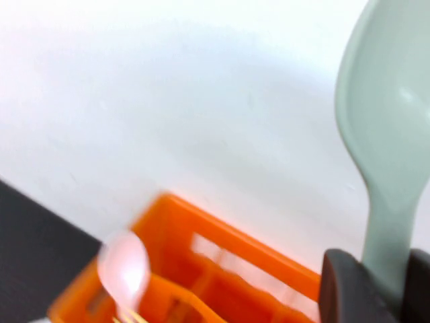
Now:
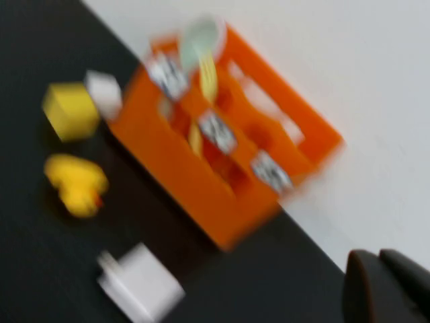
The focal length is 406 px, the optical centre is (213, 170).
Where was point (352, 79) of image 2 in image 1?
[360, 230]
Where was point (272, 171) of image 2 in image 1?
out of view
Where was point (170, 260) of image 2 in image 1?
out of view
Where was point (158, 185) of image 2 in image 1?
out of view
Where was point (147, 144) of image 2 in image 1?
out of view
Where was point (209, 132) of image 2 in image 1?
out of view
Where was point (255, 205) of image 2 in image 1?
out of view
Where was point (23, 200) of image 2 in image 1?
out of view
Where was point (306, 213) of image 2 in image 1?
out of view
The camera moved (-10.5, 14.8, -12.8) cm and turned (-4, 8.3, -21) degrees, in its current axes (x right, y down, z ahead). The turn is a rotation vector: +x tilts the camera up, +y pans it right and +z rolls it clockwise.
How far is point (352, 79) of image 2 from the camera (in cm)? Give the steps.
In image 1: (360, 230)
Lens distortion: small
With the camera's turn undone = (360, 230) rotated by (4, -8.3, 21) degrees = (272, 236)
Disparity in y = 236 − 79 = 157 px
Pixels from centre = 236 − 170 = 66 px
Depth = (focal length × move down − pixels from centre × move ahead) / disparity = (406 × 14.8 − 66 × (-12.8)) / 157 = (6008.8 − (-844.8)) / 157 = 6853.6 / 157 = 43.7 cm
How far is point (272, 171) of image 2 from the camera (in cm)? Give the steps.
In image 1: out of view, so can't triangulate
Depth by eye ≈ 36.4 cm
